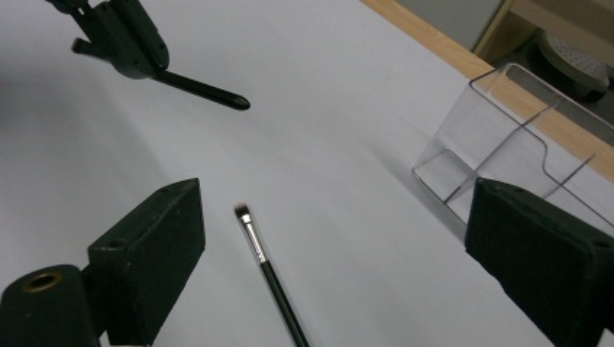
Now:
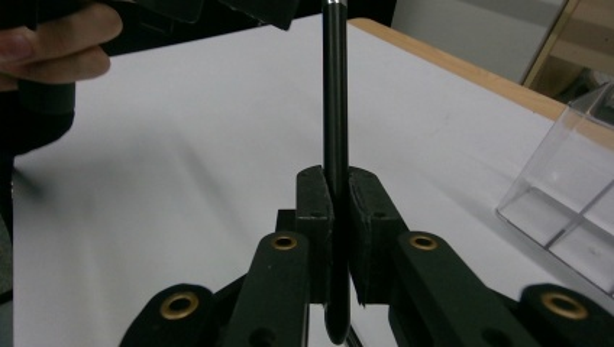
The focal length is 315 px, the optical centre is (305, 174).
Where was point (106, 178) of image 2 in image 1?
[35, 126]
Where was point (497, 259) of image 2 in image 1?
[404, 212]
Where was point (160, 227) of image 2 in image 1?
[96, 178]
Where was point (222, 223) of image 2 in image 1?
[159, 175]
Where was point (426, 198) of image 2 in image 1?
[354, 156]
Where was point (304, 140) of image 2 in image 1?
[246, 94]
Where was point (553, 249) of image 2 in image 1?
[450, 204]
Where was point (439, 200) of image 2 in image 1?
[365, 158]
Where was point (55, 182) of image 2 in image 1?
out of view
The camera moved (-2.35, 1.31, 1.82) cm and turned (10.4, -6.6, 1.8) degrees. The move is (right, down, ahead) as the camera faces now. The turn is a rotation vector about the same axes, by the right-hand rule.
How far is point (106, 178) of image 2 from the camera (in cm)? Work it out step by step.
In image 1: (35, 126)
Lens distortion: small
Corrected for the turn = (35, 126) rotated by (-10.4, 6.6, -1.8) degrees = (94, 192)
Disparity in y = 192 - 178 = 14 px
Pixels from centre = 192 - 174 = 18 px
Depth = (focal length · move down - pixels from centre · move ahead) / disparity = (315 · 1.31 - 18 · 1.82) / 14 = (412.65 - 32.76) / 14 = 379.89 / 14 = 27.1 cm
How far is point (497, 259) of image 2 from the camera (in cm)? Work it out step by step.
In image 1: (404, 212)
Lens distortion: small
Corrected for the turn = (404, 212) rotated by (-10.4, 6.6, -1.8) degrees = (453, 271)
Disparity in x = 453 - 497 = -44 px
Pixels from centre = 453 - 305 = 148 px
Depth = (focal length · move right - pixels from centre · move ahead) / disparity = (315 · (-2.35) - 148 · 1.82) / (-44) = (-740.25 - 269.36) / (-44) = -1009.61 / (-44) = 22.9 cm
